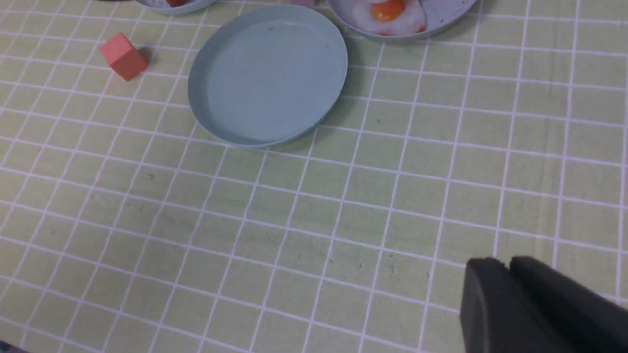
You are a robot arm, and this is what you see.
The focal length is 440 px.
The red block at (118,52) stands 3.5 centimeters high.
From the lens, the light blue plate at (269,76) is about 51.4 centimeters away.
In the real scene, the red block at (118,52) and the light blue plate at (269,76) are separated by 18.6 centimeters, point to point.
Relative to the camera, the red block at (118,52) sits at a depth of 53.4 centimeters.
